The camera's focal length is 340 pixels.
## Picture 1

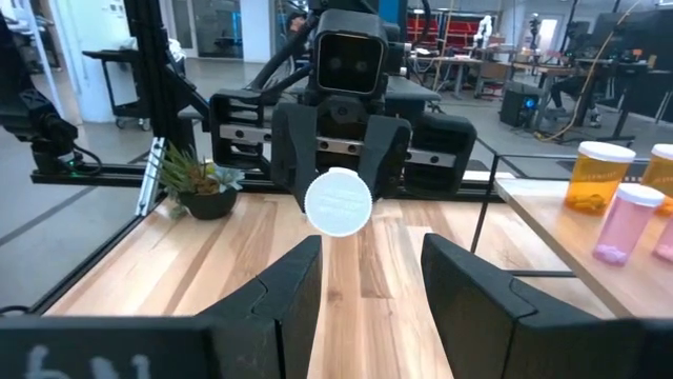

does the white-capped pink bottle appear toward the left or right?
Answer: right
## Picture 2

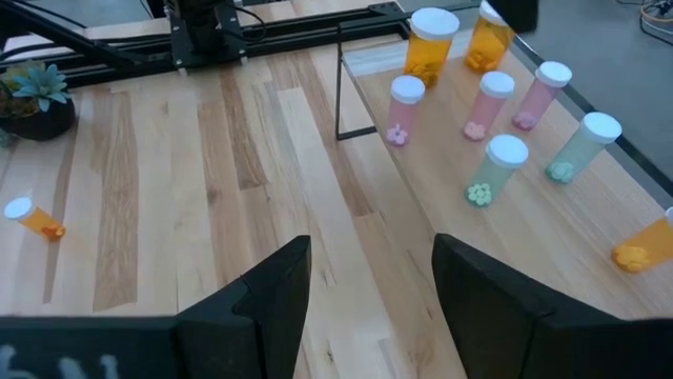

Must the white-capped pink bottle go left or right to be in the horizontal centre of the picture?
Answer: left
